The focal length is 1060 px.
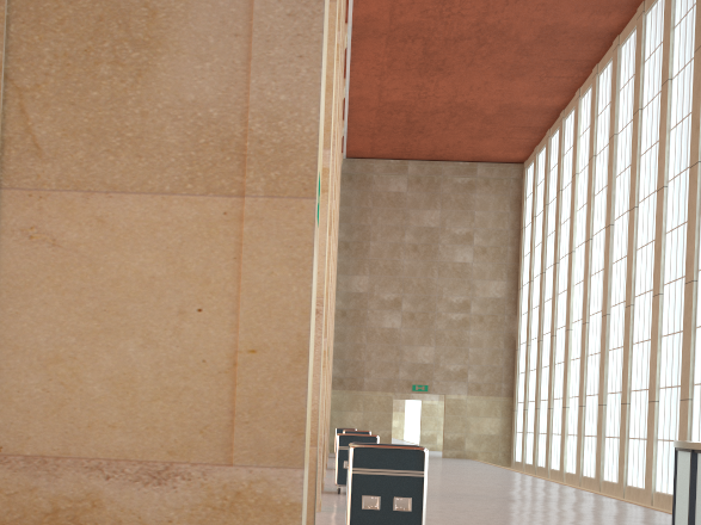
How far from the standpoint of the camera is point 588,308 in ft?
148

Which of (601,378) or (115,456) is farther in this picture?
(601,378)

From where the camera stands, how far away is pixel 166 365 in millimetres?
8027

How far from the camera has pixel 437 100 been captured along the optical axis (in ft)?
171

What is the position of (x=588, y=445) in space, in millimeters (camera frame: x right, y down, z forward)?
(9785, 7543, 43595)

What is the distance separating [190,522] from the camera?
7822 millimetres

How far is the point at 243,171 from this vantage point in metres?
8.27

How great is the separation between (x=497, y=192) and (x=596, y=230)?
18603mm

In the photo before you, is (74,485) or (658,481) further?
(658,481)

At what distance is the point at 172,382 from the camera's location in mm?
8013

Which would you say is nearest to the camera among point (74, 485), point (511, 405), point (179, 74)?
point (74, 485)

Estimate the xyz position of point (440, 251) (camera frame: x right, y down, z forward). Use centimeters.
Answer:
(520, -60, 6288)

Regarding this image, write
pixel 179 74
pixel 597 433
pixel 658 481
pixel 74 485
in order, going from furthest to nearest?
pixel 597 433
pixel 658 481
pixel 179 74
pixel 74 485

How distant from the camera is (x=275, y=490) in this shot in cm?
787

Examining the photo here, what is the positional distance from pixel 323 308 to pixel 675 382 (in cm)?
2153

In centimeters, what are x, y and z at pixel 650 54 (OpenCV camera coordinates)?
(1043, -716, 3910)

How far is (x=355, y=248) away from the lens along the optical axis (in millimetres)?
62839

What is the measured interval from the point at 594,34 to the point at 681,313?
1449cm

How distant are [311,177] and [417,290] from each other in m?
54.5

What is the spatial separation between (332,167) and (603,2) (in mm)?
22099

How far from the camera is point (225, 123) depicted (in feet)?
27.3

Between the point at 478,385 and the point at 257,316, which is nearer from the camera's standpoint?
the point at 257,316

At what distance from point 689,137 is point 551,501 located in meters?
13.1
